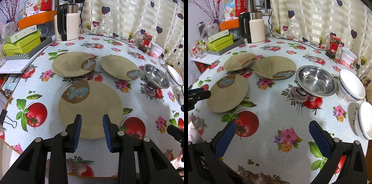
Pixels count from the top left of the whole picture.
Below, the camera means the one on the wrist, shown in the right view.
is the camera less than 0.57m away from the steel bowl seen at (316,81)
Yes.
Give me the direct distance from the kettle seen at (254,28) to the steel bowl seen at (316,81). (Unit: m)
0.458m.
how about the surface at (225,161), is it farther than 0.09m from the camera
Yes.
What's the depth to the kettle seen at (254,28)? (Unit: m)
0.404m.
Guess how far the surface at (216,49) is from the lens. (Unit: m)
0.413m.
